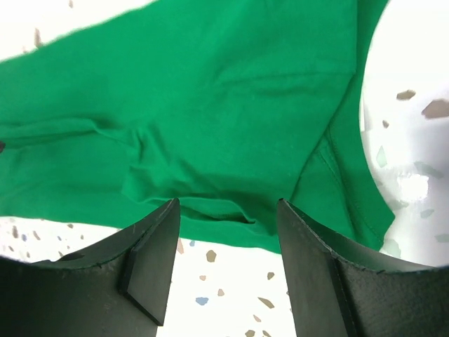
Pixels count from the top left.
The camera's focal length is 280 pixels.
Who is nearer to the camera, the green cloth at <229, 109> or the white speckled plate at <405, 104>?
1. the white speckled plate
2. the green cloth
1.
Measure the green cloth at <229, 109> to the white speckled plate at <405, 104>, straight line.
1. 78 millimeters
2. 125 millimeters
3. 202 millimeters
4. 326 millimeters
2.
